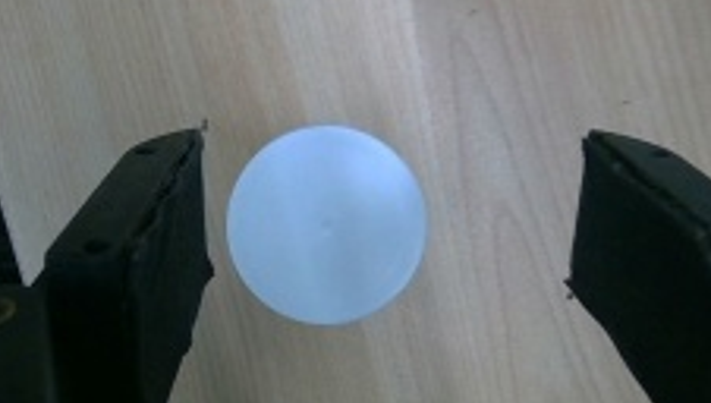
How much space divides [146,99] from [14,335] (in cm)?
12.9

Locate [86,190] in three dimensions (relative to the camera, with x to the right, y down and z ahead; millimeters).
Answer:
(-74, -3, 185)

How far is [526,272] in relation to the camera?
197 millimetres

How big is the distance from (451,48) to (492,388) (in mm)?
97

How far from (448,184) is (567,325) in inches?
2.10

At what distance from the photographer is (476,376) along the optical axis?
200 mm

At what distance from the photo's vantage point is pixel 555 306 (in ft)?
0.65

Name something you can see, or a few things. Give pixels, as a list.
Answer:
- small white-capped round container (325, 221)

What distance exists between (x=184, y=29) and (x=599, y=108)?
0.387 ft

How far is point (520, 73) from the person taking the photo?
19.0 cm

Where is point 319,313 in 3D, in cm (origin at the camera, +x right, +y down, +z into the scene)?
(-0.8, 2.3, 14.4)

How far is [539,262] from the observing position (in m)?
0.20

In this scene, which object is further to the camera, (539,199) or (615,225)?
(539,199)

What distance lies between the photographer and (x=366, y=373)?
198mm

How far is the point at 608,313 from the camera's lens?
0.311 ft

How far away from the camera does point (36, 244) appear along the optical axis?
187mm

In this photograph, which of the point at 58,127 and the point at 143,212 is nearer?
the point at 143,212
